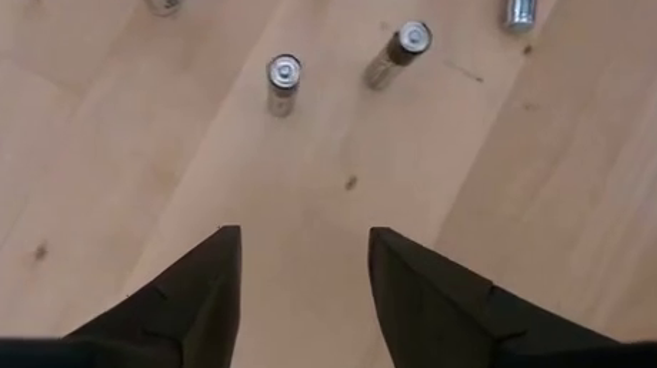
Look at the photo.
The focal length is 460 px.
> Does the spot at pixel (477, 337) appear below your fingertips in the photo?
Yes.
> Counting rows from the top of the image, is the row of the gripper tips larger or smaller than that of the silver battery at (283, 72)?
Larger.
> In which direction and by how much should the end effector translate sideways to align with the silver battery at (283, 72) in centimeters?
0.6 left
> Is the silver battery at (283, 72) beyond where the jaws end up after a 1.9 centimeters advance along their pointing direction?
Yes.
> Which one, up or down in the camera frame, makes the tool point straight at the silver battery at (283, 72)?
up
